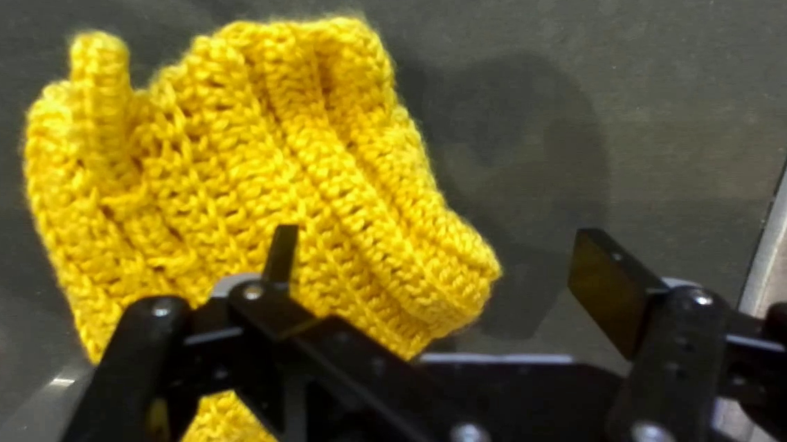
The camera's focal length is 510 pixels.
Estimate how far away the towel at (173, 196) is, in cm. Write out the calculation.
Physical size ≈ 14.4 cm
Opposite edges: (29, 203), (435, 184)
Size in pixels = √((435 - 29)² + (203 - 184)²) = 406 px
Distance = focal length · physical size / size in pixels = 510 · 14.4 / 406 = 18.1 cm
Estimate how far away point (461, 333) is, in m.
0.24
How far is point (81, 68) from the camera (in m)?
0.14
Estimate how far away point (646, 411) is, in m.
0.07
